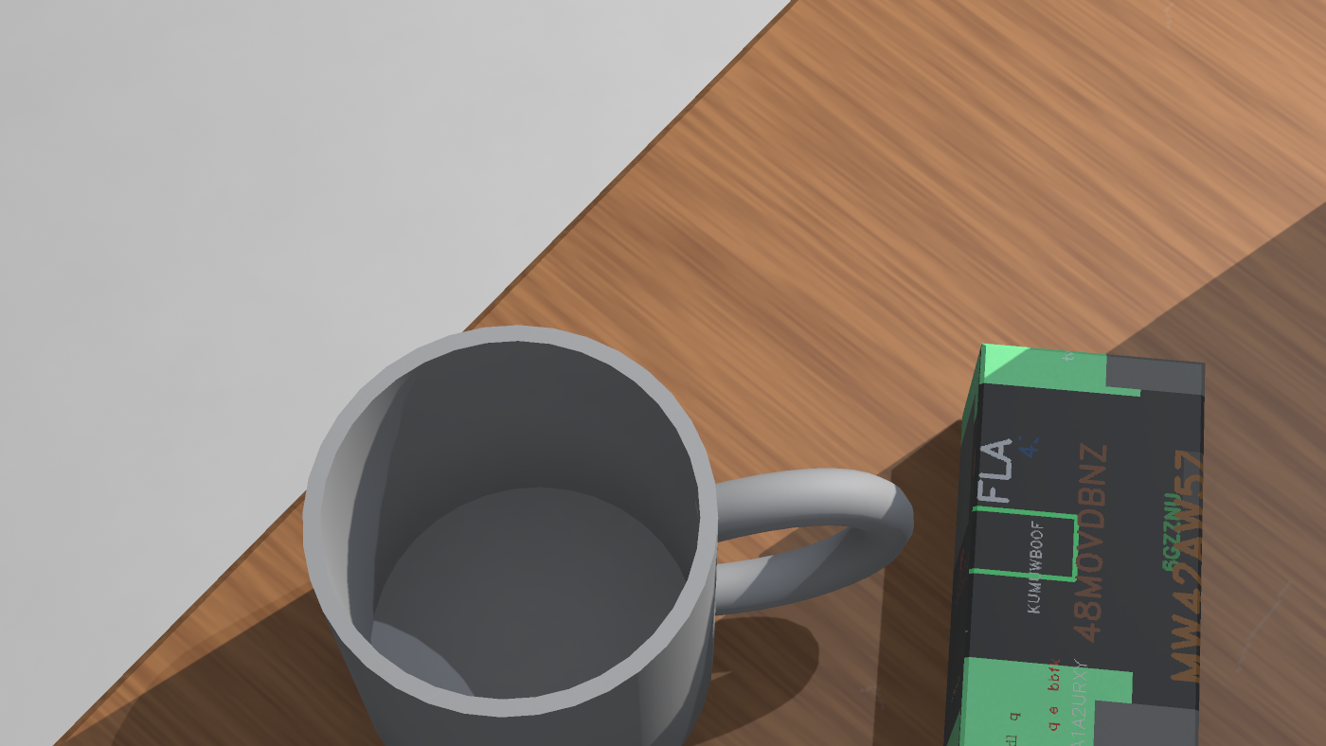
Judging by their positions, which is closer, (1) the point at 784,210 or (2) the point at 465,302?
(1) the point at 784,210

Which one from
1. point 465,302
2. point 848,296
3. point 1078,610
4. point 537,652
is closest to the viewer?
point 1078,610

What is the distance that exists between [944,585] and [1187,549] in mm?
56

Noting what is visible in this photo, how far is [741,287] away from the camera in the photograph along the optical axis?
521 millimetres

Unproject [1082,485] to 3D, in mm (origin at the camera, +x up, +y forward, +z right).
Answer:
(-21, 463, 77)

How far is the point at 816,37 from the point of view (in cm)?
54.4

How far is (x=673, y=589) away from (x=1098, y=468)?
0.086 meters

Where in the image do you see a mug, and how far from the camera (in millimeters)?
(552,544), 495 millimeters

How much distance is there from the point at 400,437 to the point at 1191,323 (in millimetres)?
171

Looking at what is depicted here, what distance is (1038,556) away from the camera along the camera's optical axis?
0.458 metres

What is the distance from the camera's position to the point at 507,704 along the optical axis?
1.339ft

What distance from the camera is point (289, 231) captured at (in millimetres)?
1526

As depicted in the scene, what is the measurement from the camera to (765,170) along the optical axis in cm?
53.2

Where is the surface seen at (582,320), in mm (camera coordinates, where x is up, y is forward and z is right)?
(11, 519, -17)

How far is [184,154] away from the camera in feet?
5.077

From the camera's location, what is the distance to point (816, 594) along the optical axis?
0.472 metres

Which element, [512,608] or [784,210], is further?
[784,210]

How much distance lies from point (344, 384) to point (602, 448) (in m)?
1.030
